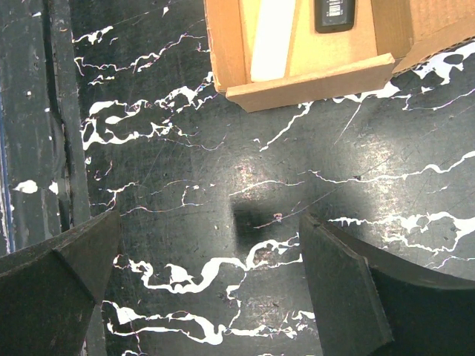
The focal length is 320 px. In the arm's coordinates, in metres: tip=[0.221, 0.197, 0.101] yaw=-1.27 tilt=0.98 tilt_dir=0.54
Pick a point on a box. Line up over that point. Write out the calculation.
Box: at (405, 25)
Going straight down, the gripper lands at: (251, 213)
Offset right in the picture ≈ 0.092 m
Offset up in the picture ≈ 0.095 m
Picture right, in the arm's axes = (cos(yaw), sin(yaw)) = (cos(-1.27), sin(-1.27)) = (0.296, -0.955)
Picture up, in the arm's axes = (-sin(yaw), cos(yaw)) = (0.955, 0.296)
Move = offset right * picture right + offset up * picture up = 0.092 * (0.296, -0.955) + 0.095 * (0.955, 0.296) = (0.118, -0.060) m
Target = tip + move = (0.221, 0.197) + (0.118, -0.060) = (0.339, 0.137) m
Length of the move = sqrt(0.118^2 + (-0.060)^2) = 0.132 m
Lined up before the move (within 0.02 m)? 0.132 >= 0.02, so no
